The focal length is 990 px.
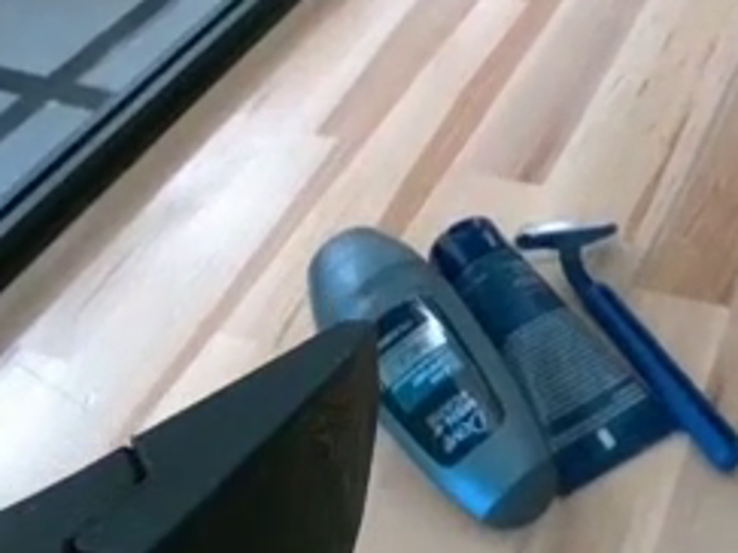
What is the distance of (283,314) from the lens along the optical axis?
0.38 metres

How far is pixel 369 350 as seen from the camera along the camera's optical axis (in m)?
0.11

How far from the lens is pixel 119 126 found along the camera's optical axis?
0.46m

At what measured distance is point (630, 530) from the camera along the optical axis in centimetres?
29.0

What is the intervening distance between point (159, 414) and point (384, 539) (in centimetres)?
9.8

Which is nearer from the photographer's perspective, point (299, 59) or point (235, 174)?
point (235, 174)

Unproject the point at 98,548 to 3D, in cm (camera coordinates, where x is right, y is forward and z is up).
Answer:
(-1.6, 6.6, -1.7)

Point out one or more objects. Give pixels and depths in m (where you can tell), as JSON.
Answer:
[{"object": "dark tube", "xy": [529, 369], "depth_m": 0.321}, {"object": "blue razor", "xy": [672, 384], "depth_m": 0.311}, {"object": "grey bottle", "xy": [396, 344]}]

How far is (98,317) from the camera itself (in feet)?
1.31

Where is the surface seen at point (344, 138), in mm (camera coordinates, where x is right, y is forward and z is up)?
(-10, 456, 63)

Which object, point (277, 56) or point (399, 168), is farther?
point (277, 56)

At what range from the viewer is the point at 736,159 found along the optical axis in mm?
396

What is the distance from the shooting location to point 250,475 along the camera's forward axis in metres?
0.08

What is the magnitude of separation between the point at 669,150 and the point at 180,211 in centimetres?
21.0

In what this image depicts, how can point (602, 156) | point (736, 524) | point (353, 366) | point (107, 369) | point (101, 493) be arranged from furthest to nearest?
1. point (602, 156)
2. point (107, 369)
3. point (736, 524)
4. point (353, 366)
5. point (101, 493)

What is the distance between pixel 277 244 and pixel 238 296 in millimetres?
30

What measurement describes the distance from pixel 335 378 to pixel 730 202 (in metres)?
0.32

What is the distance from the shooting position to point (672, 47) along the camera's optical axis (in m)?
0.46
